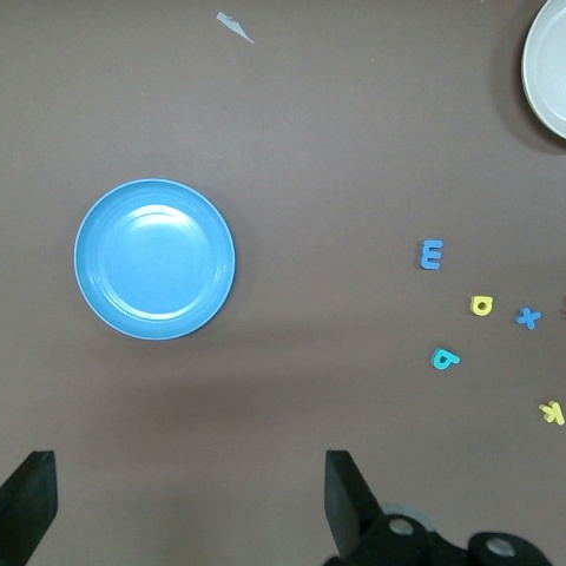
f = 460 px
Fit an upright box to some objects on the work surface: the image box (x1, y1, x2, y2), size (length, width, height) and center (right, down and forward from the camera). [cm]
- blue plate: [74, 179, 235, 340]; [19.2, 19.2, 1.8]; [-15.9, -2.8, 55.7] cm

